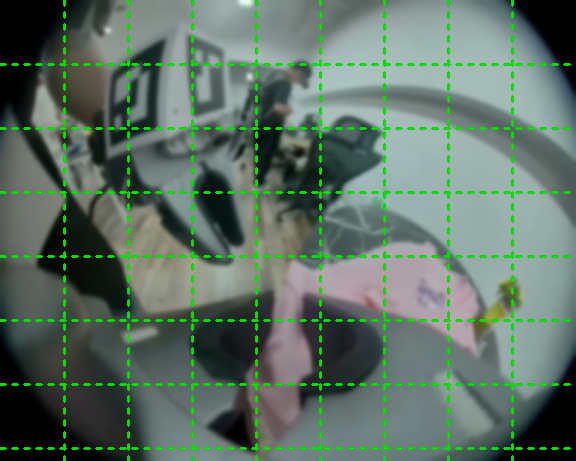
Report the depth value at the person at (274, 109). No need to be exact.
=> 100 centimetres.
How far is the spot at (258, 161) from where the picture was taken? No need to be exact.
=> 144 centimetres.
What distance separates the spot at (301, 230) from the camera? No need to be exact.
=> 138 centimetres.
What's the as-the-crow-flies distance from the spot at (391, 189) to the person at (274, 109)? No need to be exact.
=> 123 centimetres.
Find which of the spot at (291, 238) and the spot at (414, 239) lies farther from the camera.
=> The spot at (291, 238).
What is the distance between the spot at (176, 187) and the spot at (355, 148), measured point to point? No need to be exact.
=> 85 centimetres.
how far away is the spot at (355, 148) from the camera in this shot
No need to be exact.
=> 67 centimetres.
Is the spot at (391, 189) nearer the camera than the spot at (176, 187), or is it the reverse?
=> The spot at (176, 187).
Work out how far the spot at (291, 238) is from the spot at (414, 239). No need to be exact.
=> 100 centimetres.
